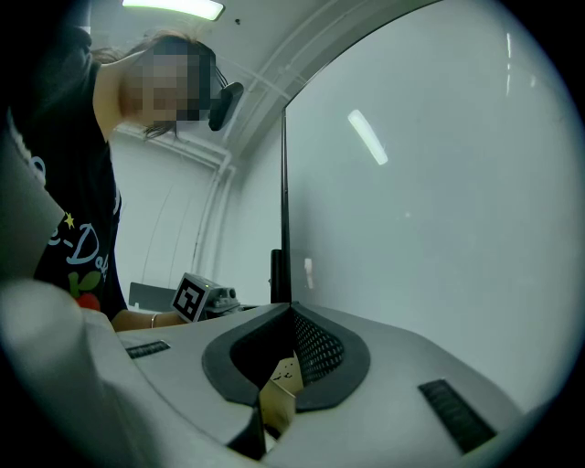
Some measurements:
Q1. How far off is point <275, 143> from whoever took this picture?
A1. Somewhere near 124 centimeters.

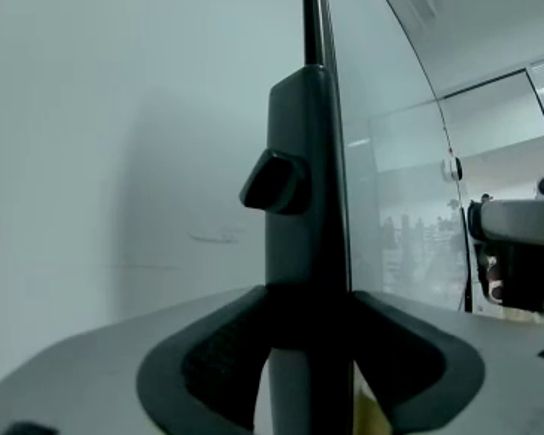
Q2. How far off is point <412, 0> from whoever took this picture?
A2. Somewhere near 118 centimeters.

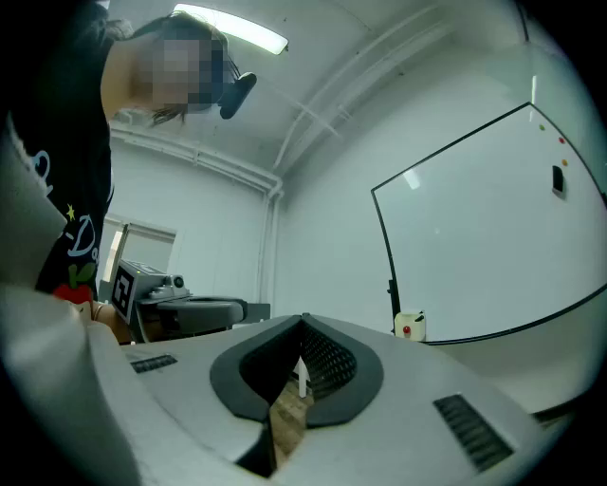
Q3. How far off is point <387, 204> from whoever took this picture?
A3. Somewhere near 63 centimeters.

